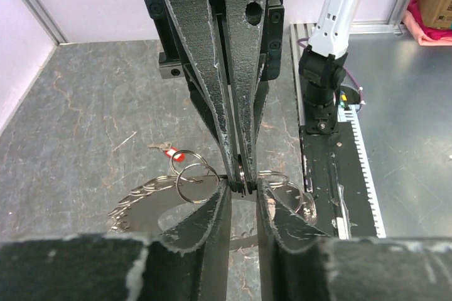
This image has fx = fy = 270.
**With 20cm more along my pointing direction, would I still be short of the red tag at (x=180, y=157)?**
Yes.

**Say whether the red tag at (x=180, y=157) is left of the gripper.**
Yes.

